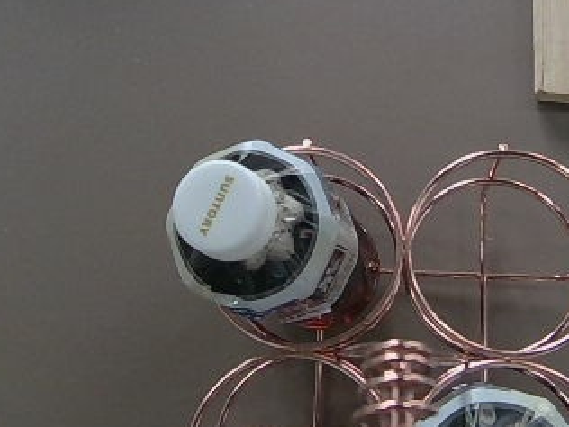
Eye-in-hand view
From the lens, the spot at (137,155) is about 0.494m away.
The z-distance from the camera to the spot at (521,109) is 0.486m.
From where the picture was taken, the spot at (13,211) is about 0.492m away.
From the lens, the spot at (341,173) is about 0.487m away.
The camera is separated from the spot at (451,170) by 0.480m.
